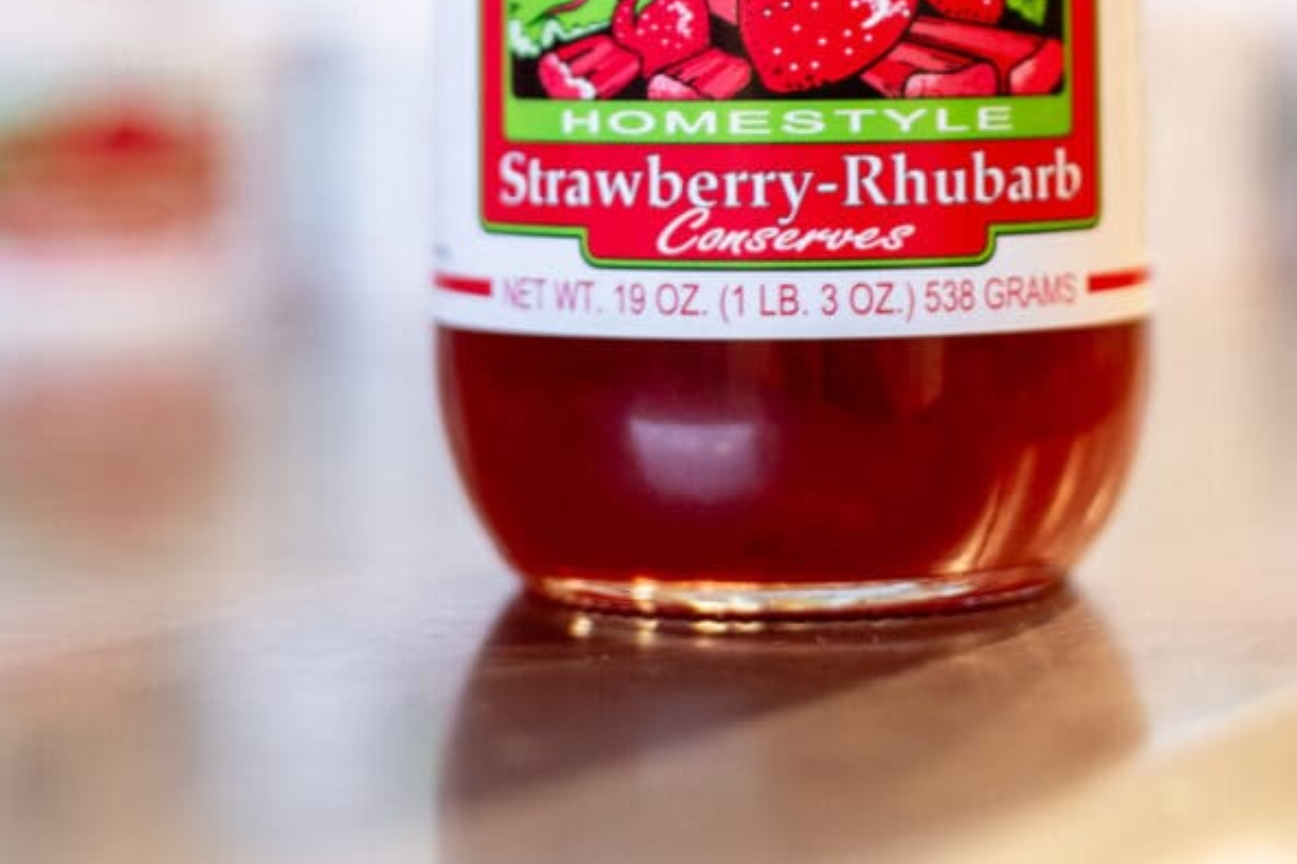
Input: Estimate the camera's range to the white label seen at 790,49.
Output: I'd estimate 48.2 cm.
